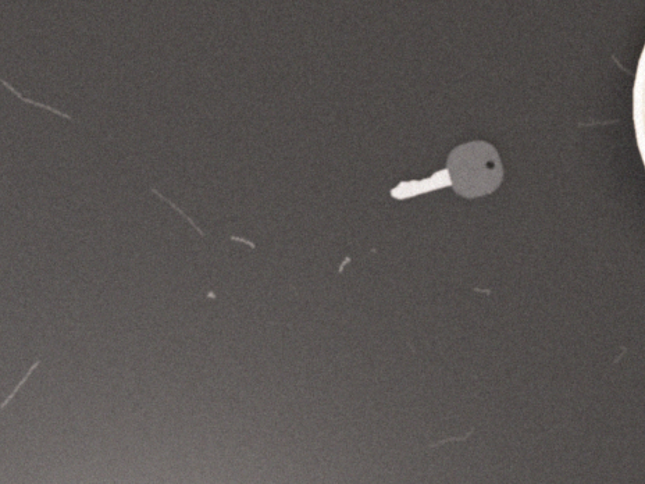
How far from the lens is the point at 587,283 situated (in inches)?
16.15

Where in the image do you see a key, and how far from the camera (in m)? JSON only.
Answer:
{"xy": [462, 173], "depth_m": 0.408}

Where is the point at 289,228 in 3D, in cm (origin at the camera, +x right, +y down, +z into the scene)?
(-1.4, -0.6, 40.9)

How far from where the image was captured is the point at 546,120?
0.414 meters

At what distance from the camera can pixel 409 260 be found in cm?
40.9

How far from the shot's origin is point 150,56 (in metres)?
0.411

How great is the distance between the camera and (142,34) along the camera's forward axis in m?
0.412

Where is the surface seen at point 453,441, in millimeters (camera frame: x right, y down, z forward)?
(56, 85, 405)

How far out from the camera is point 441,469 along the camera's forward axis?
405 mm

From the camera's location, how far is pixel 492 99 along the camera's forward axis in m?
0.414

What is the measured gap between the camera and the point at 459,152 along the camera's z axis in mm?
408
